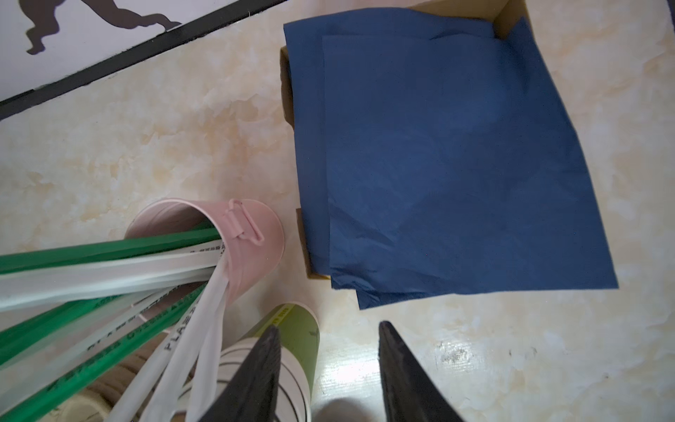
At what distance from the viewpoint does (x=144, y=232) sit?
0.624 feet

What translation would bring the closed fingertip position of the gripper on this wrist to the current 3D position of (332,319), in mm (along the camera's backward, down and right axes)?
(-180, 76, 3)

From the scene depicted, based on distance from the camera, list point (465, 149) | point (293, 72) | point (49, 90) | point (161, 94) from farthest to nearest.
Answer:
1. point (49, 90)
2. point (161, 94)
3. point (293, 72)
4. point (465, 149)

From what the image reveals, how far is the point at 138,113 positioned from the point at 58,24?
0.423ft

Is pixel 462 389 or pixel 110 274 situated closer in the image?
pixel 110 274

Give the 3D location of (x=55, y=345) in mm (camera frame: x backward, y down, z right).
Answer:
(-142, 80, -164)

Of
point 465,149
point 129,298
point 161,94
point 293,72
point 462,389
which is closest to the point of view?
point 129,298

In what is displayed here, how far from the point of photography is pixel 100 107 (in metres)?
0.325

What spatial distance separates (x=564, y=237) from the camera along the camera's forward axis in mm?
171

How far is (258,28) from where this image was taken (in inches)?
11.36

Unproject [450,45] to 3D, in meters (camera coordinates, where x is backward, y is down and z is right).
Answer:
(-0.205, -0.127, 0.105)

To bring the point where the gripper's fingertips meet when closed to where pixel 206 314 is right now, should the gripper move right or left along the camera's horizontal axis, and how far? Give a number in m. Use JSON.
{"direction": "left", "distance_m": 0.072}

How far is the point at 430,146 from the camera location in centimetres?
20.1

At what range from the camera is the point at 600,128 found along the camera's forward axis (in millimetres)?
231

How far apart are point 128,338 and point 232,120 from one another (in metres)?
0.227

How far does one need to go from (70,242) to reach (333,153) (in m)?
0.403

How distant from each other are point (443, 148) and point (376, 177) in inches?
2.43

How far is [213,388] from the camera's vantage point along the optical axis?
117 mm

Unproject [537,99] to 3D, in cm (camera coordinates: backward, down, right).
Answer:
(-19.0, -7.8, 16.9)

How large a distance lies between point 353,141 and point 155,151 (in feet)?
0.898

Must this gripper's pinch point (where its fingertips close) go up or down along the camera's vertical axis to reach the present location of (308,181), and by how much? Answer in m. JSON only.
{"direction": "up", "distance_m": 0.070}

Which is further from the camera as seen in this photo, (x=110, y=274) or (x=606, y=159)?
(x=606, y=159)

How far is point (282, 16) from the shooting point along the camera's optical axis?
284 millimetres

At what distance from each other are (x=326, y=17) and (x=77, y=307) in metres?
0.273

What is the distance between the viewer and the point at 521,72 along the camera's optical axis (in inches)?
7.77

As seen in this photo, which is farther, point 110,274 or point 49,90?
point 49,90

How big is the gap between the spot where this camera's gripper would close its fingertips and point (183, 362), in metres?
0.077
